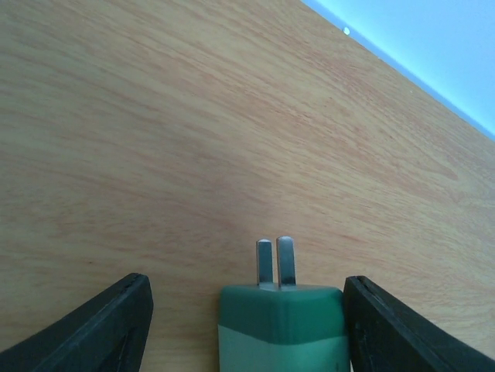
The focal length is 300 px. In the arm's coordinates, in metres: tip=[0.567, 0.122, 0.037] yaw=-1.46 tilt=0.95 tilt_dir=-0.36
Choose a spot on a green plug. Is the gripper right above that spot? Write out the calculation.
Green plug: at (282, 325)
Going straight down, the gripper lands at: (247, 291)
Gap right in the picture ≈ 0.000 m
Gap up in the picture ≈ -0.009 m
Picture right, in the arm's axes = (cos(yaw), sin(yaw)) = (cos(-1.46), sin(-1.46)) = (0.111, -0.994)
Picture up, in the arm's axes = (-sin(yaw), cos(yaw)) = (0.994, 0.111)
Move = gap right × picture right + gap up × picture up = 0.000 × (0.111, -0.994) + (-0.009) × (0.994, 0.111) = (-0.009, -0.001) m
New position = tip + move = (0.567, 0.122) + (-0.009, -0.001) = (0.558, 0.121) m
Length of the move = √((-0.009)² + (-0.001)²) = 0.009 m
Lined up (within 0.02 m)? 0.009 < 0.02, so yes
